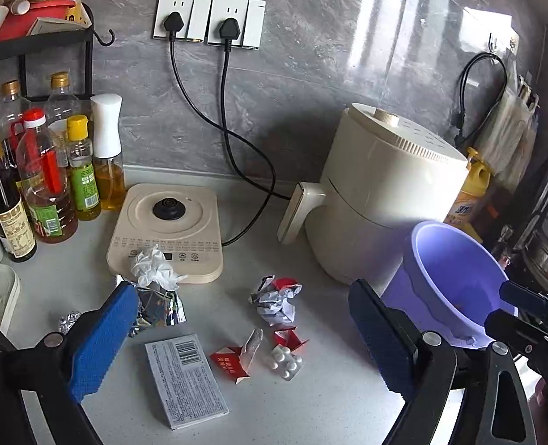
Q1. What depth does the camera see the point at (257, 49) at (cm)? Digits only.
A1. 38.5

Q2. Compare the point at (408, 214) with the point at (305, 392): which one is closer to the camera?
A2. point at (305, 392)

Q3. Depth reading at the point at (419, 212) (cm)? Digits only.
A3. 34.7

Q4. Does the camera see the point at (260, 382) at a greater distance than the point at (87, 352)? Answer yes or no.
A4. yes

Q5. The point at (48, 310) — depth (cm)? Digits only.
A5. 25.9

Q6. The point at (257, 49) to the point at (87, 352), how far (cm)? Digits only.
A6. 45.7

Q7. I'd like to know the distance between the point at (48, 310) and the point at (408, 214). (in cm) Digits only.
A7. 50.3

